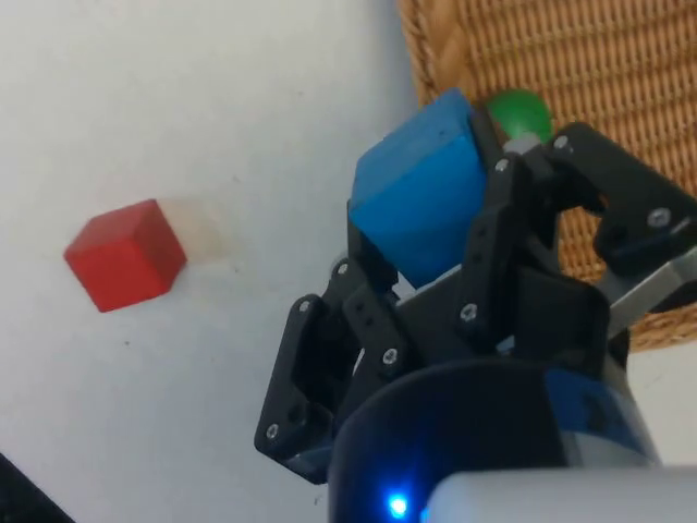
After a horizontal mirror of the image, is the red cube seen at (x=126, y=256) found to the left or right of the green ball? right
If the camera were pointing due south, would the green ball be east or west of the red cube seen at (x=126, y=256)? west
